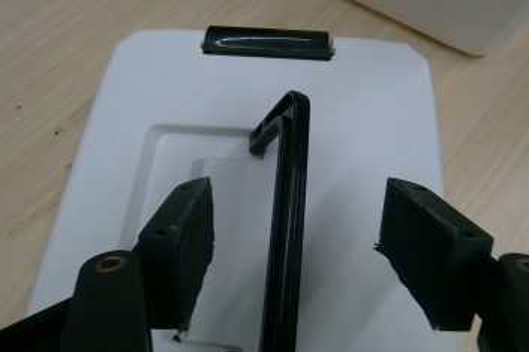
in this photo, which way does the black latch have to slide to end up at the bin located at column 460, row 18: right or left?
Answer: right
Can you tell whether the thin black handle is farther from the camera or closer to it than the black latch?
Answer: closer
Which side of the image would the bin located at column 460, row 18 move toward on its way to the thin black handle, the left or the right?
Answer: left
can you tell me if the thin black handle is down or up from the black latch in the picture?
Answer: down
